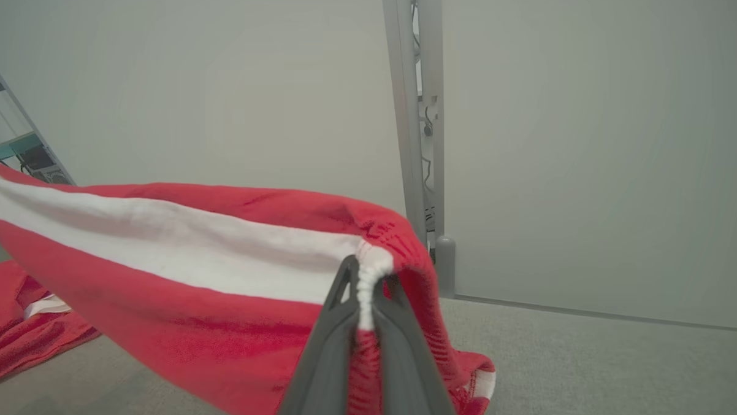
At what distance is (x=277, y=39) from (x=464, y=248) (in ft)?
1.592

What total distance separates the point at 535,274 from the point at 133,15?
0.873 m

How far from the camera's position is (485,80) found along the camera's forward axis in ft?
1.368

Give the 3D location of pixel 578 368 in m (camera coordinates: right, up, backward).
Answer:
(0.178, -0.136, -0.252)

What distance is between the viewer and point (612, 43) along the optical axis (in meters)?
0.350

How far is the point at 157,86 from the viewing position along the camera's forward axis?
23.51 inches

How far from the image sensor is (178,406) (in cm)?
24.6

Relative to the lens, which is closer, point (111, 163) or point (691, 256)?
point (691, 256)

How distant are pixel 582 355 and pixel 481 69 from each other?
1.151 feet

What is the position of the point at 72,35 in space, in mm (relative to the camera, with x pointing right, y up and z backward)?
(-622, 363, -594)

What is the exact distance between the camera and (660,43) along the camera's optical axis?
0.333m

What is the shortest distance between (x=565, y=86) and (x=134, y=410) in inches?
22.82

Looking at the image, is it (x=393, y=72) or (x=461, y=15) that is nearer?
(x=461, y=15)

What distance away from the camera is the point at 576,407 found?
0.731 feet

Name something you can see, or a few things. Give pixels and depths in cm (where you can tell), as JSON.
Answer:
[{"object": "grey post", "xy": [415, 144], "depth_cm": 49.6}, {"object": "garment", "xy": [184, 267]}]

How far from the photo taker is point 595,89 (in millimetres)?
379

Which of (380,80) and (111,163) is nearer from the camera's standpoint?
(380,80)

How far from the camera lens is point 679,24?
0.319 meters
